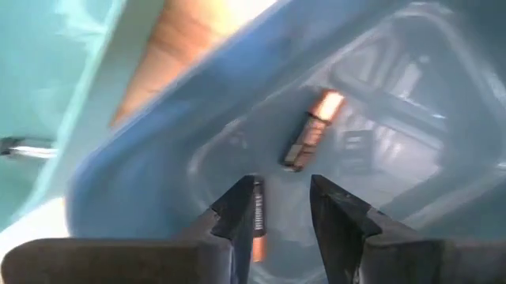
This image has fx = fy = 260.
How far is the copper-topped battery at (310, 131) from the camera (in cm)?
14.6
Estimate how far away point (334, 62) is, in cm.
14.4
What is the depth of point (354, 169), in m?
0.15
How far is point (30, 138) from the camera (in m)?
0.17
